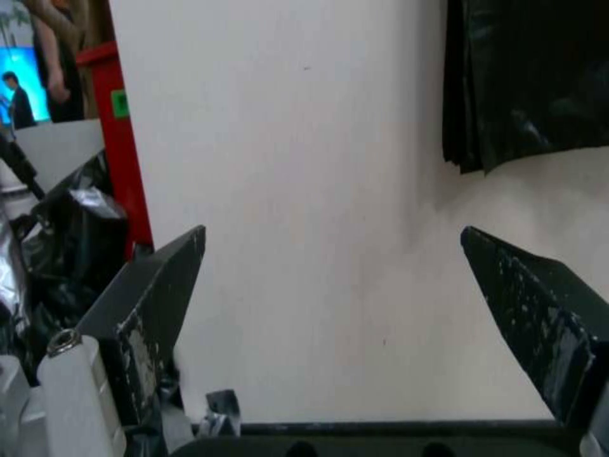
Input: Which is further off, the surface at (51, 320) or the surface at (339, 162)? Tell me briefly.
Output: The farther one is the surface at (51, 320).
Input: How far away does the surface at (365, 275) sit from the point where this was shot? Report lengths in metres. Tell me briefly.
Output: About 0.480 m from the camera.
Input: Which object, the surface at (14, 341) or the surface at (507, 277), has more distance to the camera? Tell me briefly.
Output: The farther one is the surface at (14, 341).
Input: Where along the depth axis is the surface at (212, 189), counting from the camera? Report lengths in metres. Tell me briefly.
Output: The camera is 0.480 m from the surface at (212, 189).
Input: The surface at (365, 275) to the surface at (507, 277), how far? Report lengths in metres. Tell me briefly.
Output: Straight line: 0.386 m.
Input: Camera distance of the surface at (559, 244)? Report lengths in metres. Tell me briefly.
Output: The camera is 0.438 m from the surface at (559, 244).
